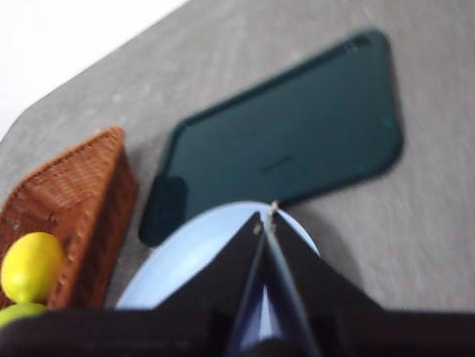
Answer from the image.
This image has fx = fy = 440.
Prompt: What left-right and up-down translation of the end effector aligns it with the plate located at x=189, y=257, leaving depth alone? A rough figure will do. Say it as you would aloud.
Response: Sixty-two millimetres to the left; one hundred forty-nine millimetres down.

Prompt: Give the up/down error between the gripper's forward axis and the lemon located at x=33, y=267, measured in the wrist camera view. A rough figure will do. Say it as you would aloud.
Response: One hundred eighty-seven millimetres down.

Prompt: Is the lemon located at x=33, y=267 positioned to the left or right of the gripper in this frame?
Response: Left.

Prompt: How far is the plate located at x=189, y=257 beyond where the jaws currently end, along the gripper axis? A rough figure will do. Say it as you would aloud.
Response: One hundred ninety-seven millimetres.

